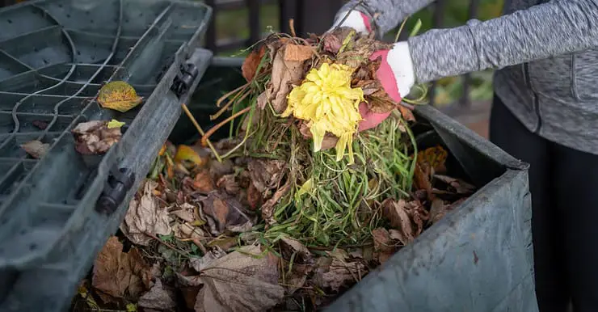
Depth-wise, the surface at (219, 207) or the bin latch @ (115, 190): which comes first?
The bin latch @ (115, 190).

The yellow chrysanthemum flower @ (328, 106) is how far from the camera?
5.3 feet.

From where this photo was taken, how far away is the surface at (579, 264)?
6.5 feet.

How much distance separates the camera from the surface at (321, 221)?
5.7 feet.

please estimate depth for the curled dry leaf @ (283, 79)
5.5 feet.

